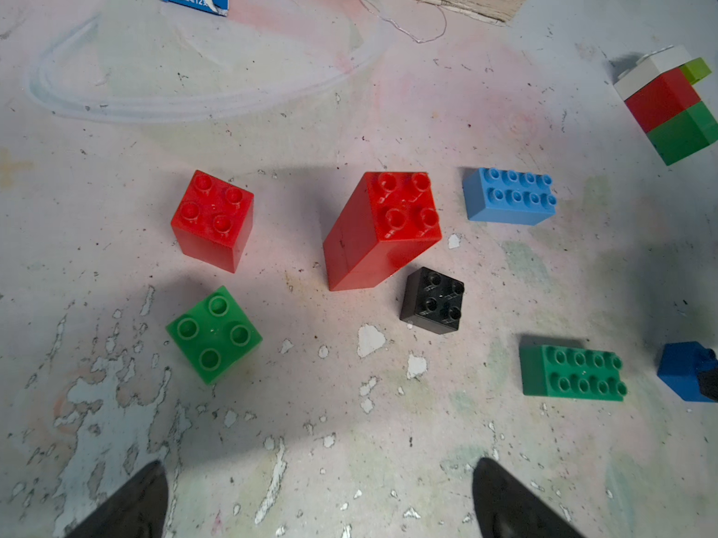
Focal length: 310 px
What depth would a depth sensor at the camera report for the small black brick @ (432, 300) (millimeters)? Approximately 200 millimetres.
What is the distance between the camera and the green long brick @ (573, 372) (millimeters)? Approximately 227 millimetres.
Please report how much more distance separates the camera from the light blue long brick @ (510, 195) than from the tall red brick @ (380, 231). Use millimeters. Approximately 110 millimetres.
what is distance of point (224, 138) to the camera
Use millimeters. Approximately 205 millimetres.
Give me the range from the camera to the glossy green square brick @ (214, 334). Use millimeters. Approximately 135 millimetres.
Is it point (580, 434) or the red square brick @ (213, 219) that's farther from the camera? Point (580, 434).
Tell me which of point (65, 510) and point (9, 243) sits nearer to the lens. Point (65, 510).
